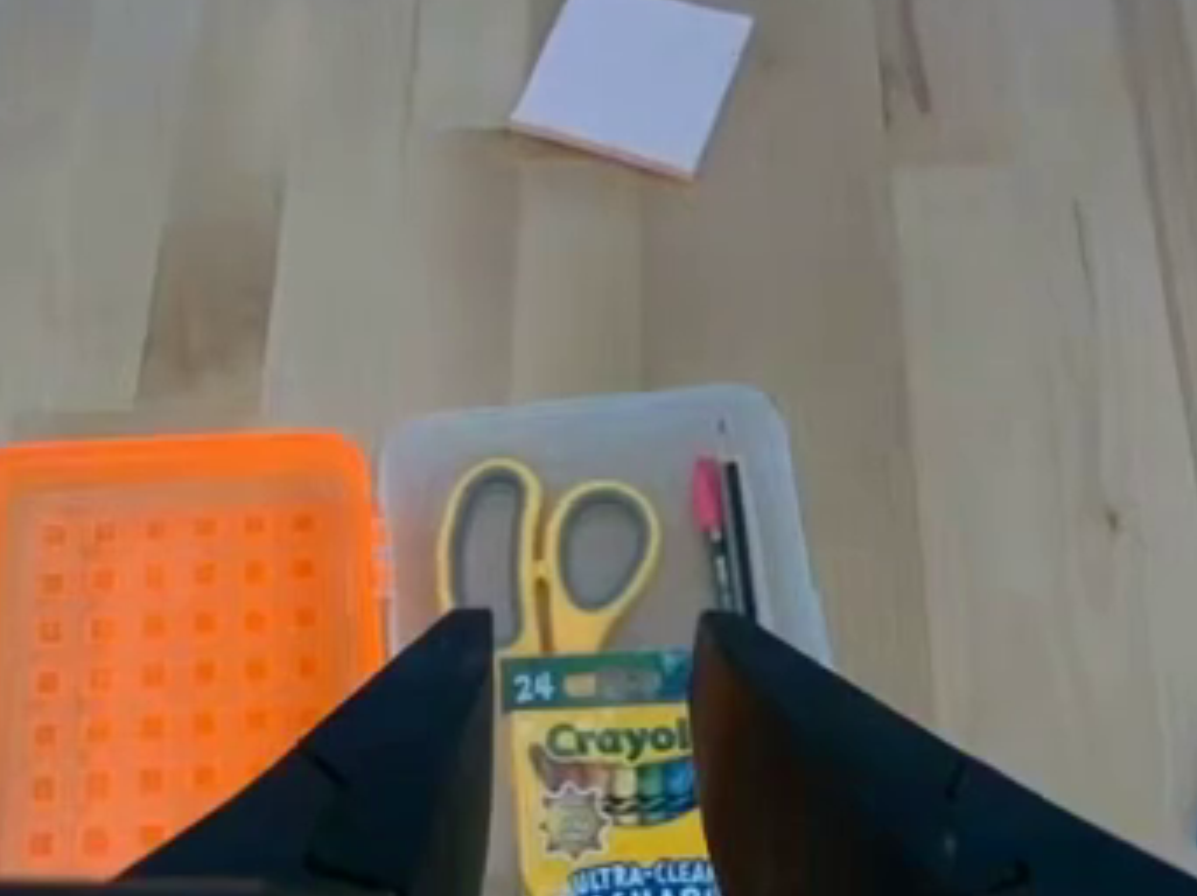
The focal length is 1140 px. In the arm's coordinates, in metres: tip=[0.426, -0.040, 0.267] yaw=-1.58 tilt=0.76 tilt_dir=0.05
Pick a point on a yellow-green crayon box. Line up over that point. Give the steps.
Yellow-green crayon box: at (614, 862)
Going straight down, the gripper lands at: (586, 859)
Gap right in the picture: about 0.008 m
Gap up in the picture: about -0.001 m
Picture right, in the arm's axes = (cos(yaw), sin(yaw)) = (cos(-1.58), sin(-1.58)) = (-0.009, -1.000)
Picture up, in the arm's axes = (-sin(yaw), cos(yaw)) = (1.000, -0.009)
Move = gap right * picture right + gap up * picture up = 0.008 * (-0.009, -1.000) + (-0.001) * (1.000, -0.009) = (-0.001, -0.008) m
Goal = tip + move = (0.426, -0.040) + (-0.001, -0.008) = (0.425, -0.048) m
Length of the move = sqrt((-0.001)^2 + (-0.008)^2) = 0.008 m
Lined up to begin with (within 0.02 m)? 0.008 < 0.02, so yes
